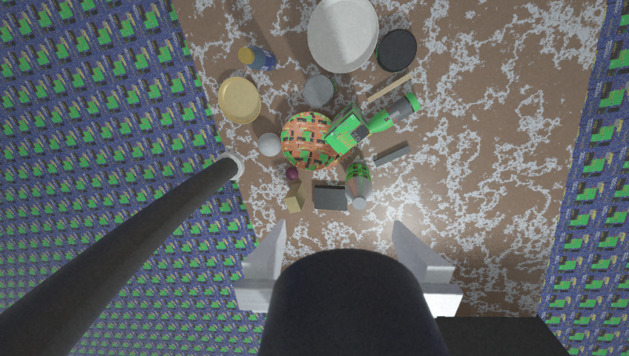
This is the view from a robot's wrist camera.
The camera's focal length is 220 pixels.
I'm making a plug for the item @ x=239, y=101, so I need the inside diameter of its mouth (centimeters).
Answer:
Approx. 12.0 centimeters
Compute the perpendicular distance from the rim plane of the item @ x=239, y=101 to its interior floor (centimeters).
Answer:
Approx. 1.7 centimeters
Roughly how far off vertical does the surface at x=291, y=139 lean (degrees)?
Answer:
Approx. 55 degrees
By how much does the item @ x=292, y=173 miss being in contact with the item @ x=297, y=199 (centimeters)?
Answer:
Approx. 2.2 centimeters
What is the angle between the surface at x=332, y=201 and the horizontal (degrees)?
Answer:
Approx. 0 degrees
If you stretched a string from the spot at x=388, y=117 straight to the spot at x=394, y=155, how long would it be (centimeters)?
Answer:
Approx. 11.5 centimeters
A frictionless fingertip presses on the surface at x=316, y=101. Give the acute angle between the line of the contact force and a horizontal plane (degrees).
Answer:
Approx. 89 degrees
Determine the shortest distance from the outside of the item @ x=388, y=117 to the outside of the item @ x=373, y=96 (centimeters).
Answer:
Approx. 2.8 centimeters
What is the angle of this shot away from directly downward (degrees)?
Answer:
Approx. 25 degrees
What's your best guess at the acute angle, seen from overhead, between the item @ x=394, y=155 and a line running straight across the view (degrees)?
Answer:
Approx. 31 degrees
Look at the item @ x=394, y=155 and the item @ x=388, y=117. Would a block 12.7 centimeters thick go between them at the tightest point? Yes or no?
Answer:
No
